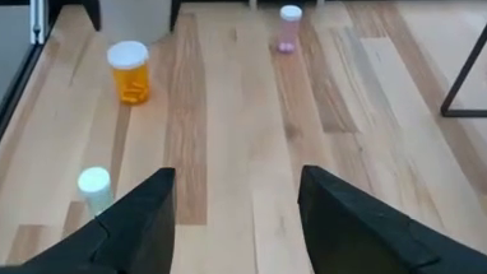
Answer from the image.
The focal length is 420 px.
> If I tell the robot to shift its gripper rightward in the camera frame, will that help it reach the small orange bottle at pixel 128,54?
no
> Would telling the robot to swing its gripper rightward in the camera frame send it away from it or toward it, with respect to the cap at pixel 94,177?
away from it
> Which direction, right or left, would the small orange bottle at pixel 128,54 travel in this view if relocated farther from the gripper on the same side?
left
